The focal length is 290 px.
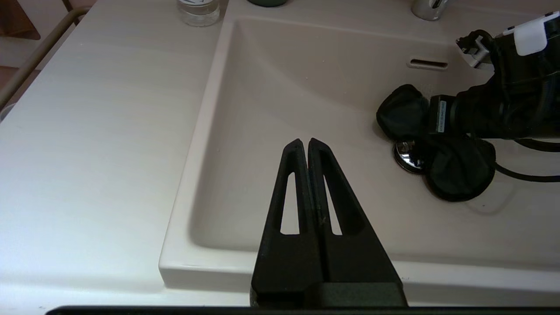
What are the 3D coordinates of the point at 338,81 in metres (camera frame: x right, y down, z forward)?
(0.092, -0.127, 0.447)

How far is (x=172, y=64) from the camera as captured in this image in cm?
41.2

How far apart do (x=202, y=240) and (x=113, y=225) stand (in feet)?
0.33

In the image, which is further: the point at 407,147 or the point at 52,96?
the point at 407,147

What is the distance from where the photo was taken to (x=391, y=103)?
414 mm

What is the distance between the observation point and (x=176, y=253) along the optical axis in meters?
0.23

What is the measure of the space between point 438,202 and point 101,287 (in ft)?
1.39

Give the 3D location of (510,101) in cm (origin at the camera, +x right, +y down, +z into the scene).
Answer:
(23.2, -6.1, 28.3)

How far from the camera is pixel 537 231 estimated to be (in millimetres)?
374

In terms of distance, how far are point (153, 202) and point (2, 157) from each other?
182 millimetres

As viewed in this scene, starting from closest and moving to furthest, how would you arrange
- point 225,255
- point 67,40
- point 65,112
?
point 225,255, point 65,112, point 67,40

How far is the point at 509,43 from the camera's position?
27.2 cm

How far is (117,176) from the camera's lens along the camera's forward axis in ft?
1.05

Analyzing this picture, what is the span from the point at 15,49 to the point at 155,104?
491 millimetres

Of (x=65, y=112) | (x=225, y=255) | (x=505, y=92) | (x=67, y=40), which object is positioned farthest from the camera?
(x=67, y=40)

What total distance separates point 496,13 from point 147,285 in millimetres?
630

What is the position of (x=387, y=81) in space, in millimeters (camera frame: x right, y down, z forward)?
(169, -126, 444)

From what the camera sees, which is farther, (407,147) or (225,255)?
(407,147)

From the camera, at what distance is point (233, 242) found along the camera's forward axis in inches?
11.88

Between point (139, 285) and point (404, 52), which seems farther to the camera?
point (404, 52)

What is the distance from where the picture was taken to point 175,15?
46.8 cm

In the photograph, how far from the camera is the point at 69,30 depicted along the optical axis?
0.43 metres

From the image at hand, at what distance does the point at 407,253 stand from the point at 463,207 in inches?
4.85
